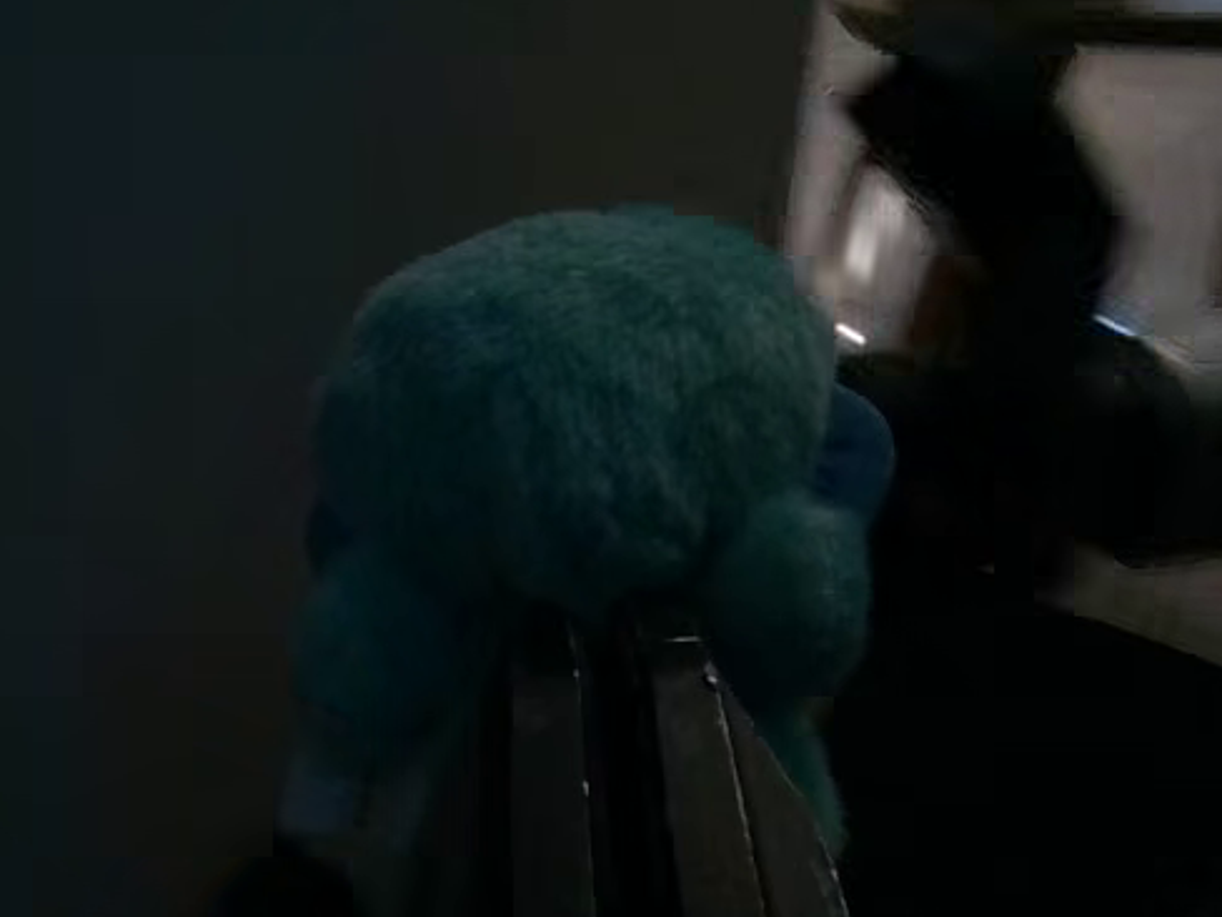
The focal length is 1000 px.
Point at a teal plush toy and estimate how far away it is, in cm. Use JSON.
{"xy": [582, 414], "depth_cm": 10.5}
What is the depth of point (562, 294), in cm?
11.4
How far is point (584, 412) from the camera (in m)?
0.105
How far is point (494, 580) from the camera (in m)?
0.111
